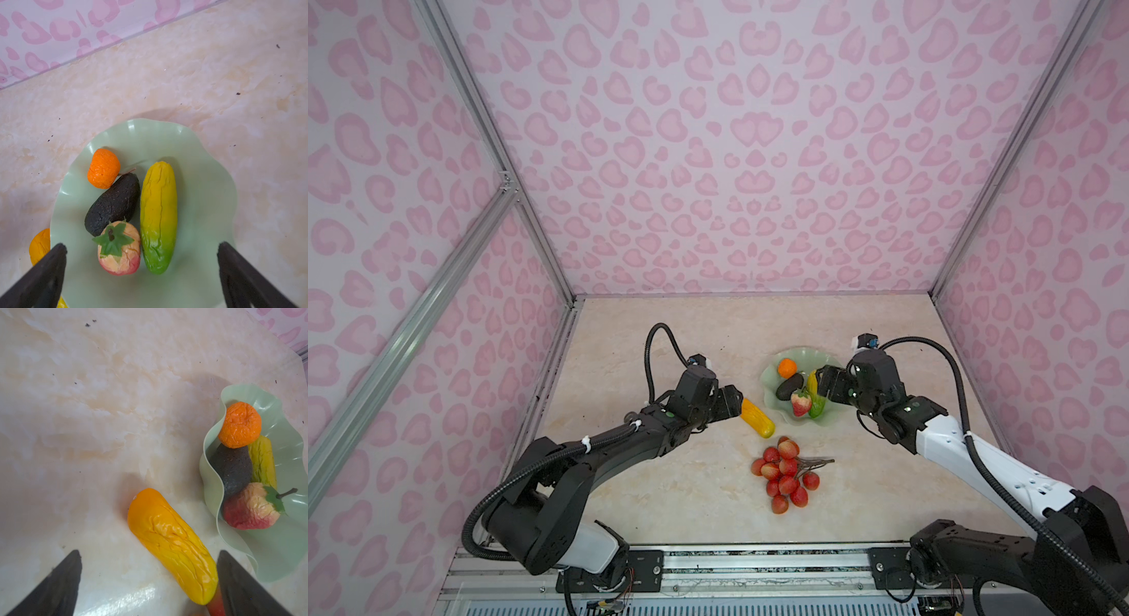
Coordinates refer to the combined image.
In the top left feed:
Width-wise, the dark avocado at column 113, row 204 comes in at 4.9cm.
